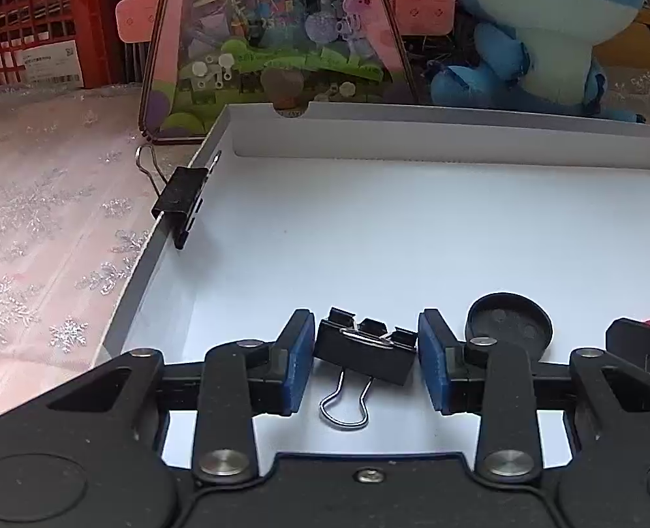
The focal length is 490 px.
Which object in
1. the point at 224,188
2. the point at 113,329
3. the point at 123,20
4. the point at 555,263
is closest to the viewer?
the point at 113,329

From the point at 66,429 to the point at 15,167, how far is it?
28.1cm

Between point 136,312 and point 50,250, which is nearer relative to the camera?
point 136,312

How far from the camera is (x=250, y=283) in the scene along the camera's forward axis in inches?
8.00

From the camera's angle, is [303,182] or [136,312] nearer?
[136,312]

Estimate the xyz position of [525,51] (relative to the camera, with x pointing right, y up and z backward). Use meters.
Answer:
(0.121, 0.128, -0.259)

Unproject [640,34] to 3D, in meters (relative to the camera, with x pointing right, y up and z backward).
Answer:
(0.279, 0.197, -0.330)

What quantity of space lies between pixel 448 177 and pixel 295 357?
0.590ft

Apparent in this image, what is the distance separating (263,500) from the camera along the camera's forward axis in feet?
0.190

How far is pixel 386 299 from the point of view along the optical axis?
0.197 metres

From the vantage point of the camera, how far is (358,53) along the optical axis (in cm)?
27.4

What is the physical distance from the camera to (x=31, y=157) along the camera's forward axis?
11.21 inches

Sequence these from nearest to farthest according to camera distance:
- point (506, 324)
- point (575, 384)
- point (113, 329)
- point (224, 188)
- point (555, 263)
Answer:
point (575, 384) < point (113, 329) < point (506, 324) < point (555, 263) < point (224, 188)

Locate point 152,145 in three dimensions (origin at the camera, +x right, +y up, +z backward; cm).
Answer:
(-11.3, 7.3, -29.5)

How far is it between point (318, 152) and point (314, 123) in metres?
0.017

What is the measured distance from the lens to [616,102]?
33.3 centimetres

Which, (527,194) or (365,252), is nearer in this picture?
(365,252)

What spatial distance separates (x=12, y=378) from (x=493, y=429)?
7.05 inches

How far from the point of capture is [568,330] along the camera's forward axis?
7.10 inches

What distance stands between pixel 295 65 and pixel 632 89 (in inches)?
11.51

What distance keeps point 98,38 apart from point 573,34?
1.172 ft

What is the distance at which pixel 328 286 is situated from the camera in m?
0.202

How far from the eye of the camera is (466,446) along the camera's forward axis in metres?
0.147
